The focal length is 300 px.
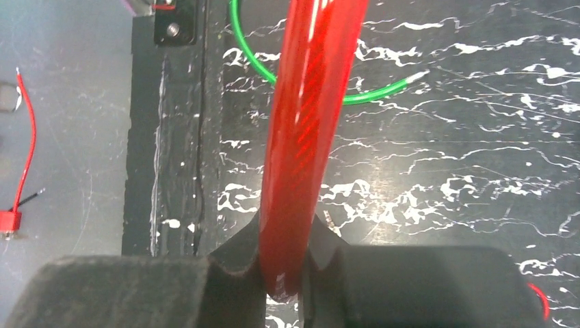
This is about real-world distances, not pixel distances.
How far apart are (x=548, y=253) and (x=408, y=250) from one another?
0.447m

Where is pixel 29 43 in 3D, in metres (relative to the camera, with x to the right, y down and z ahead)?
(-0.463, -0.219, 0.520)

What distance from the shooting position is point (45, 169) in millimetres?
492

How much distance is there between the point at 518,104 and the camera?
1.240 feet

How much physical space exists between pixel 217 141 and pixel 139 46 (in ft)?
0.692

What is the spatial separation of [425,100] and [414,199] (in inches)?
5.28

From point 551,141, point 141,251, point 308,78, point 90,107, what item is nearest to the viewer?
point 308,78

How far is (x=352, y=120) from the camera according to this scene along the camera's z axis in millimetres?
413

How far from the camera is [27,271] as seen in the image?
19.00 inches

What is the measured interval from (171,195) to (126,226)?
0.088 meters

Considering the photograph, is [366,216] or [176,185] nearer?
[366,216]

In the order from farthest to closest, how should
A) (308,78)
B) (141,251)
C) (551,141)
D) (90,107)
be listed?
(90,107) → (141,251) → (551,141) → (308,78)

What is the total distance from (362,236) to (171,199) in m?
0.287

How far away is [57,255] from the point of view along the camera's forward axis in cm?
47.5

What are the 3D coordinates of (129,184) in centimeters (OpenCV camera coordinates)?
(-25.2, 2.7, 46.2)

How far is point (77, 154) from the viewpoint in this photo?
0.484 metres

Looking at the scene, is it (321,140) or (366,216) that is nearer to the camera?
(321,140)

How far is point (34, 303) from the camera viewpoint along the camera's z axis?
3.7 centimetres

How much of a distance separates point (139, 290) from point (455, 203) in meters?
0.417

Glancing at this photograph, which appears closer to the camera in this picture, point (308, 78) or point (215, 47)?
point (308, 78)

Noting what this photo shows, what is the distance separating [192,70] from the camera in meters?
0.464

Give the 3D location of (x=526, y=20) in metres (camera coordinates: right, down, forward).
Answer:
(0.309, -0.192, 0.384)

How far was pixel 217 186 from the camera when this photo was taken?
1.448ft
